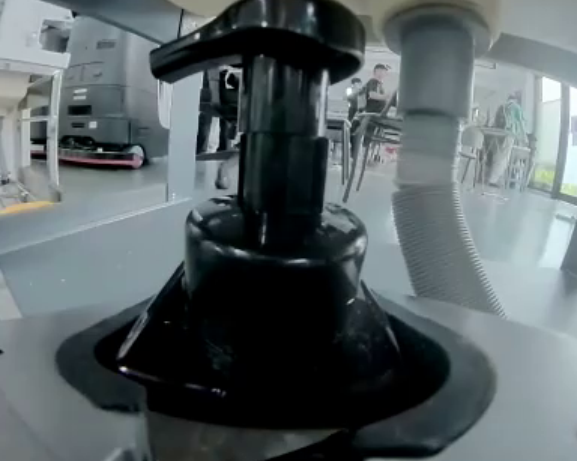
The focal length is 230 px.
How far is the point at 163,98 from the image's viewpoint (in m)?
1.173

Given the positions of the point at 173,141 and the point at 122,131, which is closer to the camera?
the point at 173,141

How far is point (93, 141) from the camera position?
0.893 meters

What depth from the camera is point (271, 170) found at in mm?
67

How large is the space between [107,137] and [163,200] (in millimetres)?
1023

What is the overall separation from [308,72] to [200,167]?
128.6cm

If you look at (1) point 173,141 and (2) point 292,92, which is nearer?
(2) point 292,92

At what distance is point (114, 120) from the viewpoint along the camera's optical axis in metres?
0.883

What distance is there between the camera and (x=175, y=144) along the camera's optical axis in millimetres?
314

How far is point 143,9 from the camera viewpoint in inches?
6.53

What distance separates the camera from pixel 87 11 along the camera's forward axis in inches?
4.40

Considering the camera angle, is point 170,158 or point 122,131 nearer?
point 170,158

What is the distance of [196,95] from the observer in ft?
1.027

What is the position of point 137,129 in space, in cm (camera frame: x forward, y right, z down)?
(102.3, -85.2, -53.5)

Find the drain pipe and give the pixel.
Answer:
[439, 101]

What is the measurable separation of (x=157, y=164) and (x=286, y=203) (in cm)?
146.6

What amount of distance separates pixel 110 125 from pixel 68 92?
1.245ft

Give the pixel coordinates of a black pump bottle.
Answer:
[263, 176]

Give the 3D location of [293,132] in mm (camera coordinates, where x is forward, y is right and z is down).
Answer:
(62, 2, -28)
